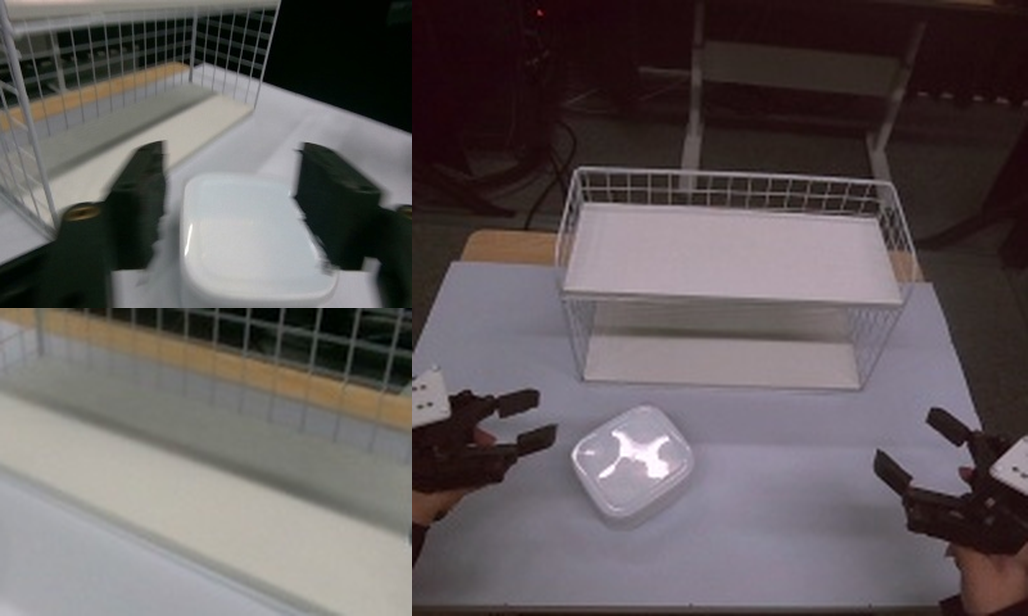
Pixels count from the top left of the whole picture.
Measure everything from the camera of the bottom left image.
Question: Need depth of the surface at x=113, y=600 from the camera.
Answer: around 35.0 cm

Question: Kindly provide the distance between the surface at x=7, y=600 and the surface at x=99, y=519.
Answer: around 8.6 cm

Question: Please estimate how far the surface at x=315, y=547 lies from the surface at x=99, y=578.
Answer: around 12.9 cm

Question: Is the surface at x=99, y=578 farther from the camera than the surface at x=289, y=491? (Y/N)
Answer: N

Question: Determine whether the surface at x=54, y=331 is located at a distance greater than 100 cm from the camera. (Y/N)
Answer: N

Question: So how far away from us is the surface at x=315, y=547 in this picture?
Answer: around 37.6 cm

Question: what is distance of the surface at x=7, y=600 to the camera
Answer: around 34.3 cm

